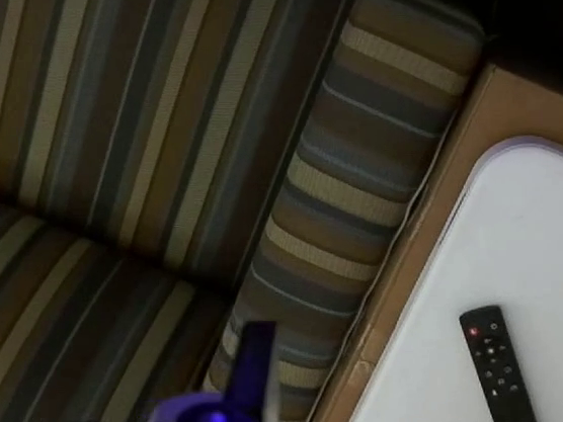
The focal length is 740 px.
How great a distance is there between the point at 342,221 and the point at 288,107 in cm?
24.0

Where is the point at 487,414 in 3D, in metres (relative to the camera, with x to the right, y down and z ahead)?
(0.203, 0.201, 0.706)

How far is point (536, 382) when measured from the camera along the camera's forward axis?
686 mm

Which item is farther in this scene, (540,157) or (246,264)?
(246,264)

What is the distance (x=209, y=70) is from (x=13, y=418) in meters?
0.464

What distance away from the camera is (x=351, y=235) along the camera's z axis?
74.0 cm

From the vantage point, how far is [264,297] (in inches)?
31.05

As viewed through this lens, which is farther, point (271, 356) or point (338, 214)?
point (338, 214)

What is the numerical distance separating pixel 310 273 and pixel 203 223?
0.276 metres

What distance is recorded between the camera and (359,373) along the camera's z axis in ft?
2.462

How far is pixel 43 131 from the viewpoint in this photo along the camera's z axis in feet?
3.303

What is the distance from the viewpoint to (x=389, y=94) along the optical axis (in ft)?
2.283

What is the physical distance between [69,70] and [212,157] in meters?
0.206

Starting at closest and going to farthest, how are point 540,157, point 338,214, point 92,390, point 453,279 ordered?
1. point 540,157
2. point 453,279
3. point 338,214
4. point 92,390

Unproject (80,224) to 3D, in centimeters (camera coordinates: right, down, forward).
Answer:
(-27.0, 1.9, 103.6)

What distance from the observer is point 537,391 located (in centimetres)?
68.9

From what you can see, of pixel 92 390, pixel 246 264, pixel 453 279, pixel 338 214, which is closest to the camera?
pixel 453 279

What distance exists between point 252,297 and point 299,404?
13.3 cm

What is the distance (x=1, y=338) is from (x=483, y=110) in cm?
60.2

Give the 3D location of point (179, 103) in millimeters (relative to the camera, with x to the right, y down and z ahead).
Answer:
(-125, -133, 955)

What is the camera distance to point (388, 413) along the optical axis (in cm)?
73.1

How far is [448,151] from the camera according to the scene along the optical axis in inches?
27.37

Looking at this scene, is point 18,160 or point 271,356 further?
point 18,160
